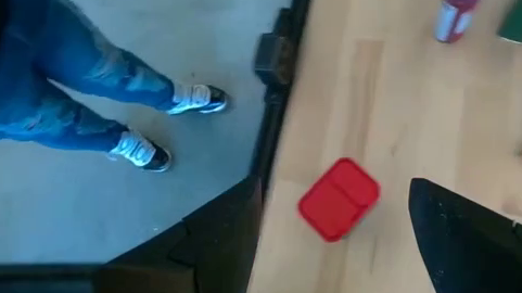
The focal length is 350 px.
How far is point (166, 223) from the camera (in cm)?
131.3
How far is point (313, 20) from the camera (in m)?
0.441
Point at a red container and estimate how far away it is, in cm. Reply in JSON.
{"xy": [334, 205], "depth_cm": 29.4}
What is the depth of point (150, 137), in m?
1.416
